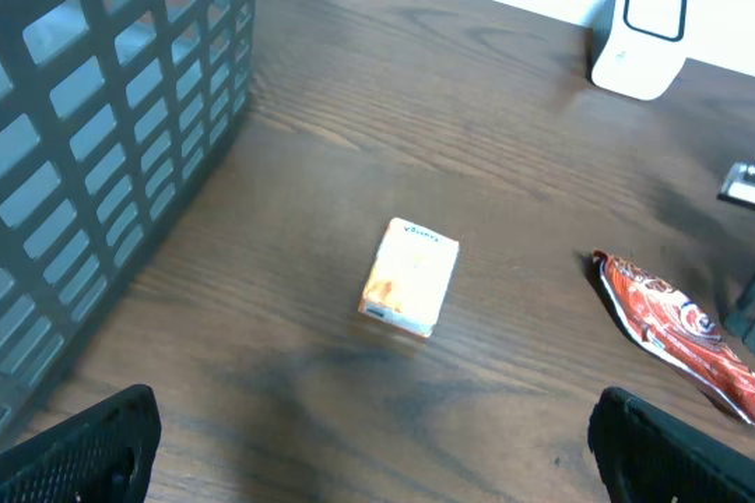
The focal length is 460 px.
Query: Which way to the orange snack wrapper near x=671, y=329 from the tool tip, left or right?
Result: right
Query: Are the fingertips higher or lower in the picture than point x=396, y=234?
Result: lower
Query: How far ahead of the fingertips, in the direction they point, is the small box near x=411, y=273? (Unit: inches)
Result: 8.0in
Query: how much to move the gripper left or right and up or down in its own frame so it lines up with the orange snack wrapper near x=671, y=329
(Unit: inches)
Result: 8.7in right / 5.0in down
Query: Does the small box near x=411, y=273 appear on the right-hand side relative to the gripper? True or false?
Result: true
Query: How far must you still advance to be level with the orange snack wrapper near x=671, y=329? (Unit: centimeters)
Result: 20.5cm
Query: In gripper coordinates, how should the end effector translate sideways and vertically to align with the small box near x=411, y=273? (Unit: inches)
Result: 1.0in right / 3.0in down
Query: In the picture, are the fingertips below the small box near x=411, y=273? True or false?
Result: true
